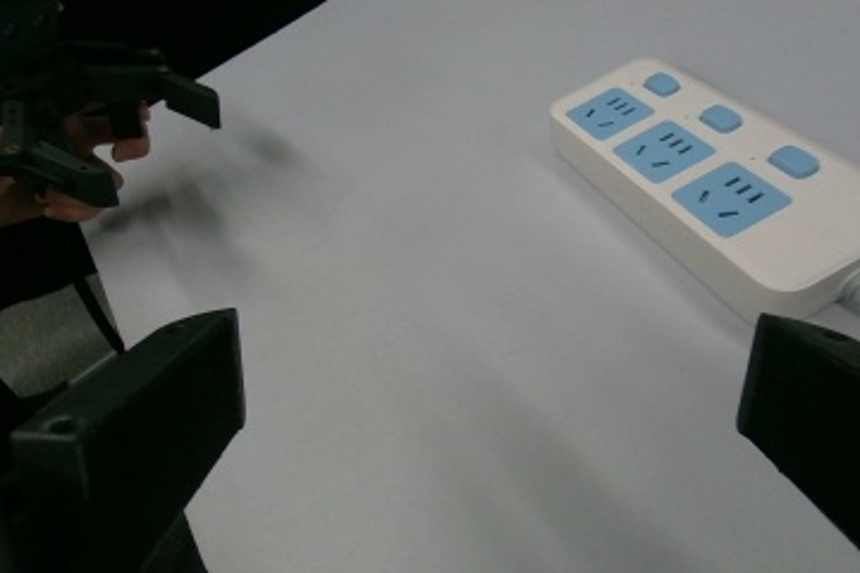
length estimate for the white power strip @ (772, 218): 6 in
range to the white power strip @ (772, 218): 8 in
